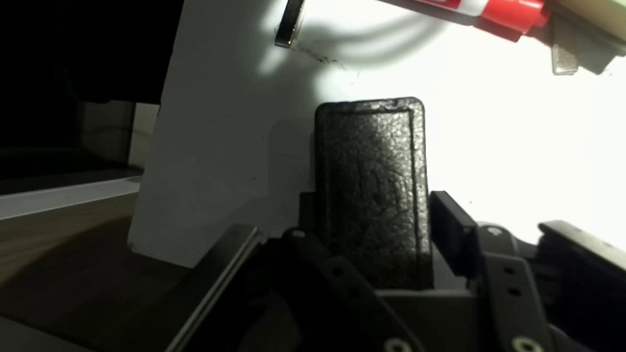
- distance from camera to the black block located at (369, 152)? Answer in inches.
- 6.0 inches.
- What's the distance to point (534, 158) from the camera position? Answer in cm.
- 17.5 centimetres.
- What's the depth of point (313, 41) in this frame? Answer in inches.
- 7.9 inches.
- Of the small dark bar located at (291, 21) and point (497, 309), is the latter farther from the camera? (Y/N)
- N.
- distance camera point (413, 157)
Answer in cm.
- 14.9 centimetres.
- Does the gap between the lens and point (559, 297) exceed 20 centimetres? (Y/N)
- N.
